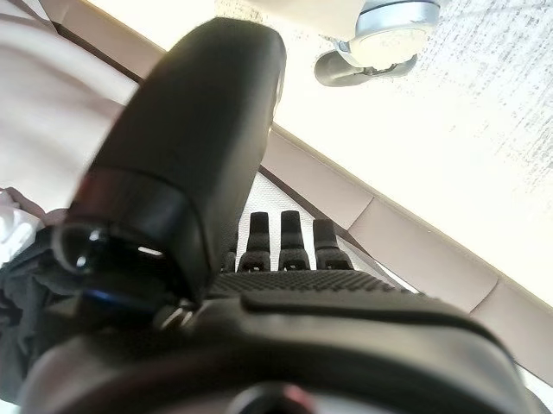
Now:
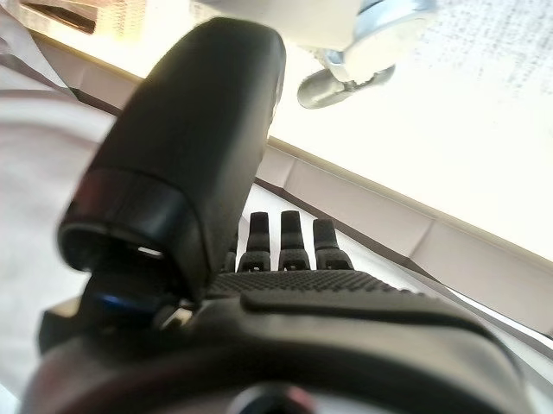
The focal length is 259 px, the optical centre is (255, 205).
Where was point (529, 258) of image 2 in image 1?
[456, 246]
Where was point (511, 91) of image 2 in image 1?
[471, 96]
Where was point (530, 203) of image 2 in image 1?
[474, 206]
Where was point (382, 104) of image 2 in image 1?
[354, 92]
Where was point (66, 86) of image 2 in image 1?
[49, 19]
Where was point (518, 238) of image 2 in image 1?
[459, 238]
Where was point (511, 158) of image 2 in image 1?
[463, 160]
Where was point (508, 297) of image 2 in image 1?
[431, 278]
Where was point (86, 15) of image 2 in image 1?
out of view
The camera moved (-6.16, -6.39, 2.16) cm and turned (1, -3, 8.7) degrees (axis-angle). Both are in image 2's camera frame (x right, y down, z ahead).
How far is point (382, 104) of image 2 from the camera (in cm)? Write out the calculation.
In image 1: (354, 92)
Lens distortion: small
Without the rotation = (354, 92) rotated by (-1, 3, -8.7) degrees = (351, 80)
Disparity in x = 351 - 382 = -31 px
Pixels from centre = 351 - 255 = 96 px
Depth = (focal length × move right - pixels from centre × move ahead) / disparity = (259 × (-6.16) - 96 × 2.16) / (-31) = (-1595.44 - 207.36) / (-31) = -1802.8 / (-31) = 58.2 cm
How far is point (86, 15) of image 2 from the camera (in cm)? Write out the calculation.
In image 1: out of view, so can't triangulate
Depth by eye ≈ 62.5 cm
